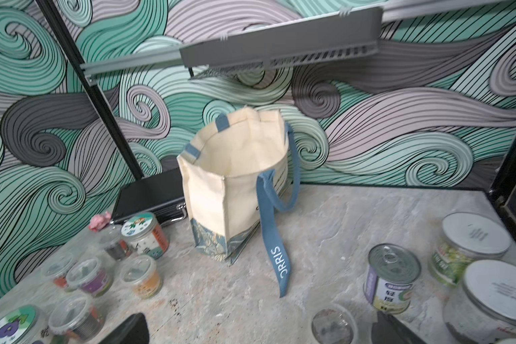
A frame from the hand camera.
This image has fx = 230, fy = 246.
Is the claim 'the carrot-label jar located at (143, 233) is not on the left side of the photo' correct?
no

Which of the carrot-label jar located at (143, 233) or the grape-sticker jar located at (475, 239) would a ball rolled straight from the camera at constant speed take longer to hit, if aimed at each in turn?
the carrot-label jar

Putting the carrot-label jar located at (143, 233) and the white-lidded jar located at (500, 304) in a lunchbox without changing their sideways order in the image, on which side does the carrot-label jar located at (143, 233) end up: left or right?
left

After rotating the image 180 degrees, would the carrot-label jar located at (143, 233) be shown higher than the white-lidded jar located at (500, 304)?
no

